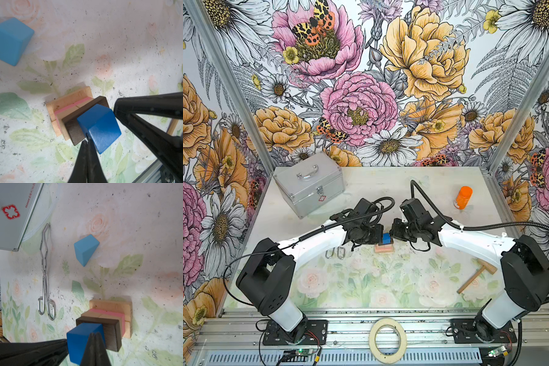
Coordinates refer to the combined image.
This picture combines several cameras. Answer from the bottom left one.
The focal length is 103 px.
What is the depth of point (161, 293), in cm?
14.2
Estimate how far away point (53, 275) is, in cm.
26.7
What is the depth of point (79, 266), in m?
0.218
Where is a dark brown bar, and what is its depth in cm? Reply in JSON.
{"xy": [112, 331], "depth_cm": 11.5}
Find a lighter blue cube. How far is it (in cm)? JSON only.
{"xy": [85, 249], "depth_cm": 18.0}
